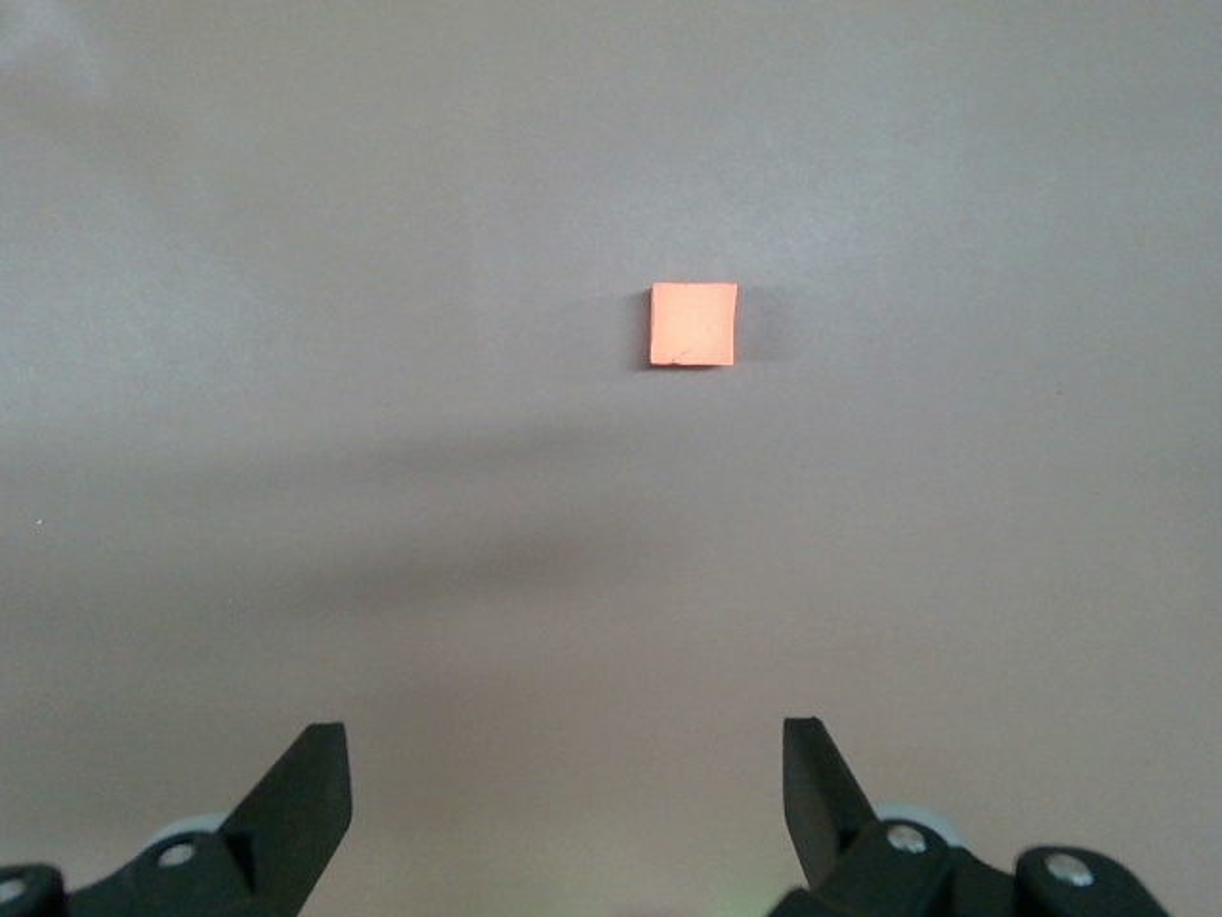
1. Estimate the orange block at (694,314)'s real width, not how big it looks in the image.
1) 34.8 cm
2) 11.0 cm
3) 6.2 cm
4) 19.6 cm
3
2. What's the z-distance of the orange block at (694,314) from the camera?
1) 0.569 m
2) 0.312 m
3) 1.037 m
1
